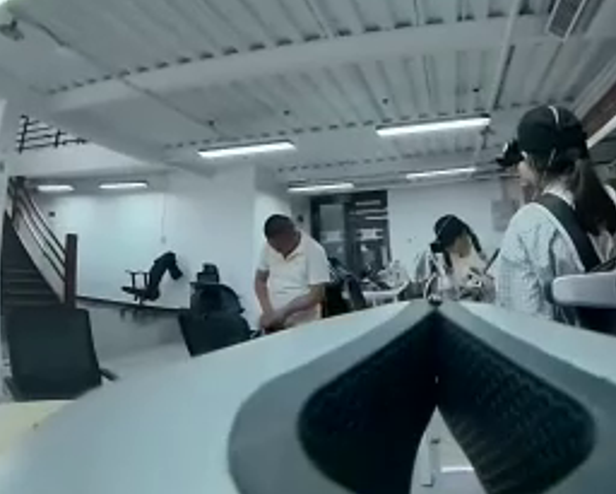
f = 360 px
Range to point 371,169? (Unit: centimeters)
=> 473.9 cm
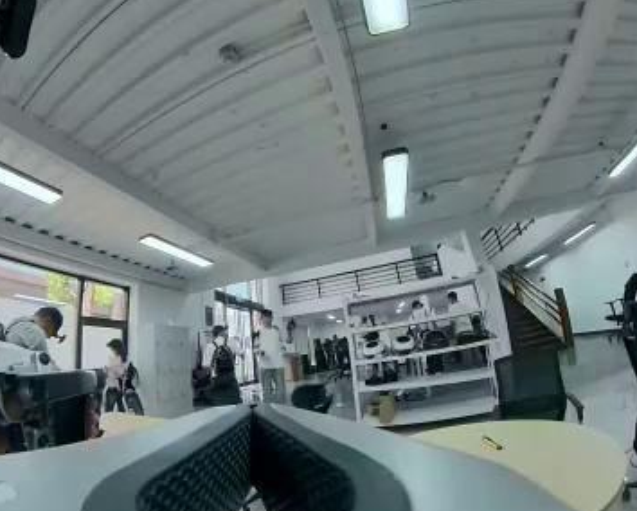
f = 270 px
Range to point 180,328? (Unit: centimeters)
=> 429.8 cm
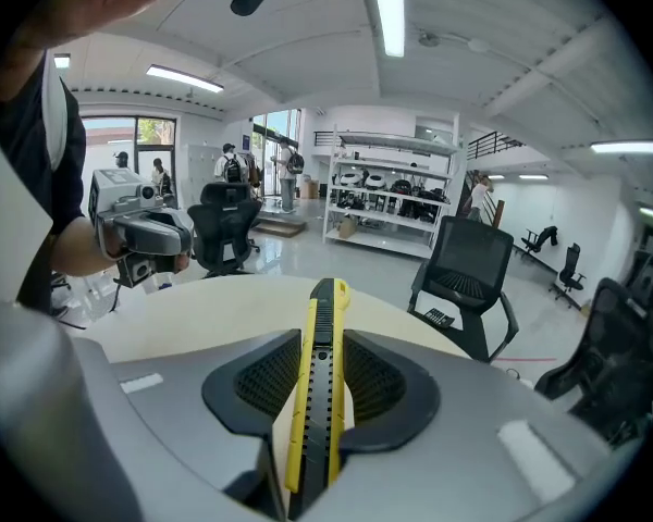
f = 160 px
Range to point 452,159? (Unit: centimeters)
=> 205.2 cm
